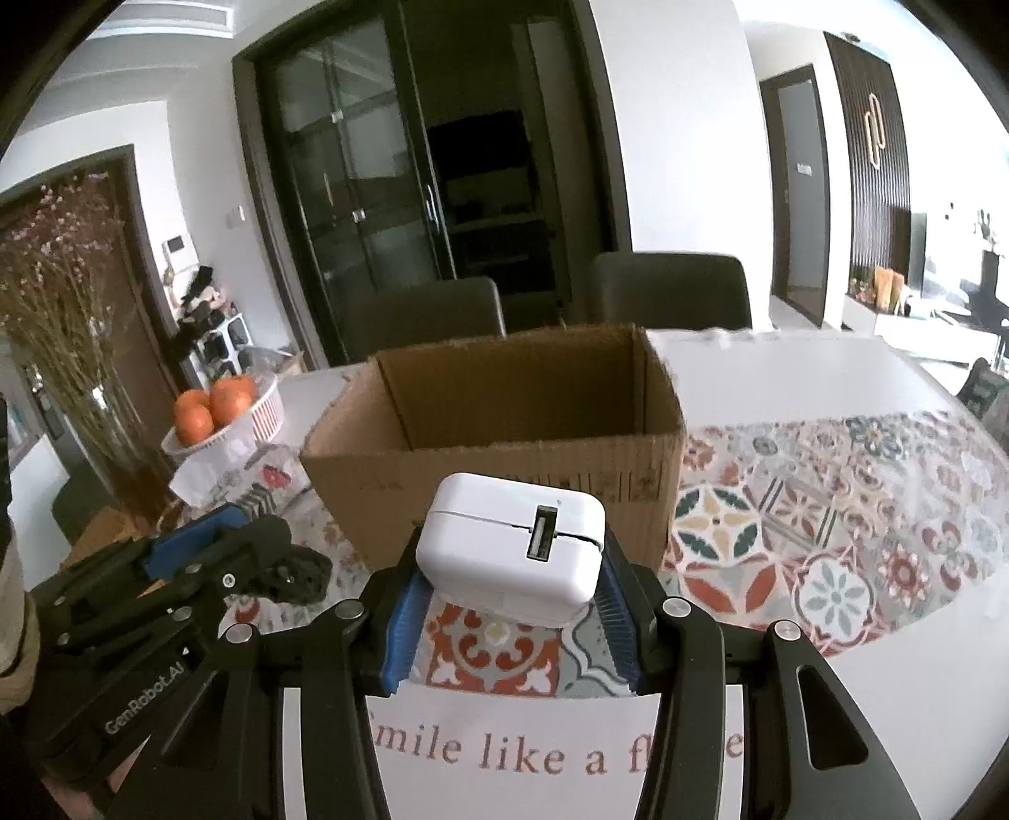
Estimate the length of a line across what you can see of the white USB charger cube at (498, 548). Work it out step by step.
Actual span ≈ 4.2 cm
Endpoints: (420, 535), (599, 565)
Span in pixels = sqrt((599 - 420)^2 + (565 - 535)^2) = 181 px
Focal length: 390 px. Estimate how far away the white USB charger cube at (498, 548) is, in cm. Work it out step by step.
Distance from the camera = focal length * actual span / span in pixels = 390 * 4.2 / 181 = 9.0 cm
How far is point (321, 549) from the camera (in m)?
0.349
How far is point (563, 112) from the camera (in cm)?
114.2
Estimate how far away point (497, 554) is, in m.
0.082
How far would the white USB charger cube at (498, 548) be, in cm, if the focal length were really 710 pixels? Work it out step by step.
Distance from the camera = focal length * actual span / span in pixels = 710 * 4.2 / 181 = 16.5 cm
